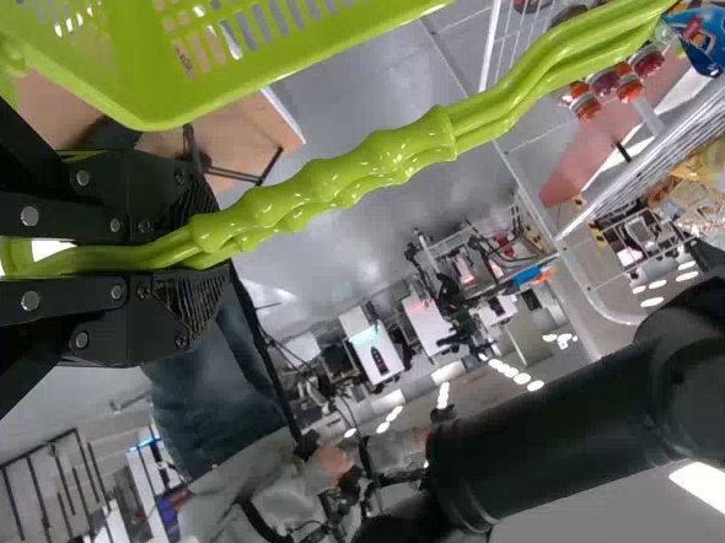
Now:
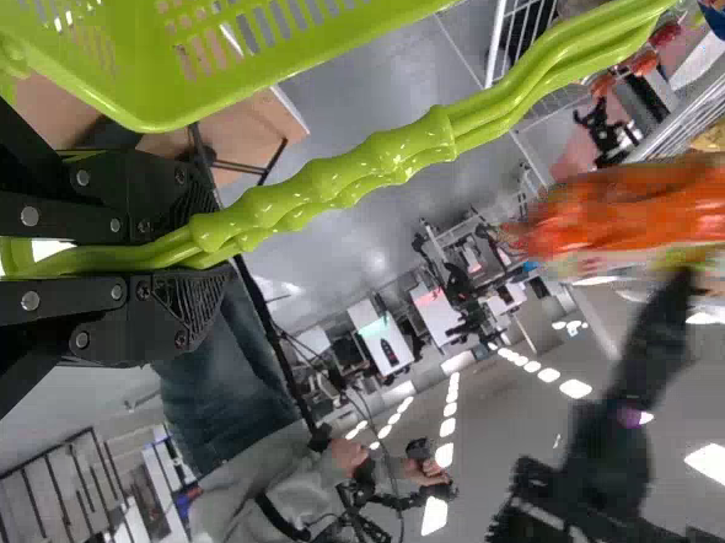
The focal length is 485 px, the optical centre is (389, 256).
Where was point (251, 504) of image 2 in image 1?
[237, 509]
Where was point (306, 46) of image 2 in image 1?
moved
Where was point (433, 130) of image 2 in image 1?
moved
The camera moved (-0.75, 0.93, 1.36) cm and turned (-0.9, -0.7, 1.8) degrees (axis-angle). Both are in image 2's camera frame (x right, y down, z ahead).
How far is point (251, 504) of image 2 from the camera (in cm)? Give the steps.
Match in image 1: (237, 509)
Lens distortion: small
Corrected for the turn = (237, 509) rotated by (0.9, 0.7, -1.8) degrees = (252, 503)
Disparity in x = 252 − 251 = 1 px, too small to triangulate
Estimated depth ≈ 109.1 cm
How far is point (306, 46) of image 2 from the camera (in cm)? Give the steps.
Match in image 1: it moved, so can't triangulate
Estimated depth ≈ 31.9 cm
